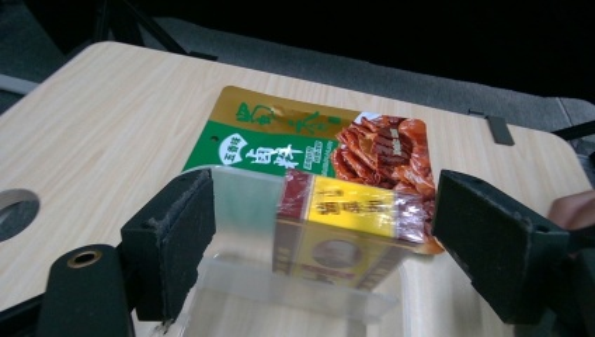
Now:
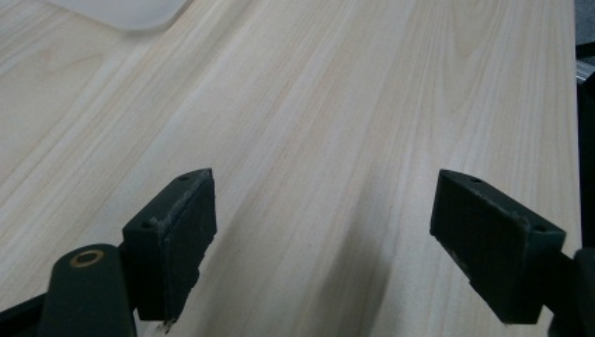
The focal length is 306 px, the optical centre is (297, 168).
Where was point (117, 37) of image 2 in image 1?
out of view
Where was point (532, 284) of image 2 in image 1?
on the gripper
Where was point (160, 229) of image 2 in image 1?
on the gripper
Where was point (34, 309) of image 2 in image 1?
on the gripper
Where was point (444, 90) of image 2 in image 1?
out of view
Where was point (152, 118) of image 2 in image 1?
out of view
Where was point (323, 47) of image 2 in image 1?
out of view
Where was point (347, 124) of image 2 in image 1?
out of view
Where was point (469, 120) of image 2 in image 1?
out of view
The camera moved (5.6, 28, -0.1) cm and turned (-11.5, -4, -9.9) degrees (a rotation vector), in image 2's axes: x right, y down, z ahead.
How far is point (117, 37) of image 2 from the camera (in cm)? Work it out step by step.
Same point in image 1: out of view, so can't triangulate
Estimated depth ≈ 15.0 cm
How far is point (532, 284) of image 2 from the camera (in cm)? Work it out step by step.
Same point in image 1: it moves with the camera, so can't triangulate
Estimated depth ≈ 6.6 cm
